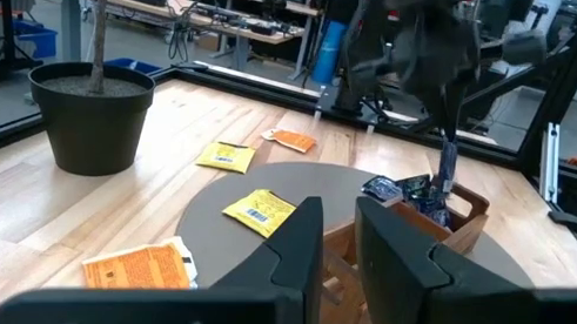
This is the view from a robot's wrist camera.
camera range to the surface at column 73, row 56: 2725 mm
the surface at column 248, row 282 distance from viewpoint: 61 mm
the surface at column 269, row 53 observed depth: 3757 mm
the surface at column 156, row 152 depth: 501 mm
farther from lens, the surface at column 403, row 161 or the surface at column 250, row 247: The surface at column 403, row 161
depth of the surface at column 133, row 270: 305 mm
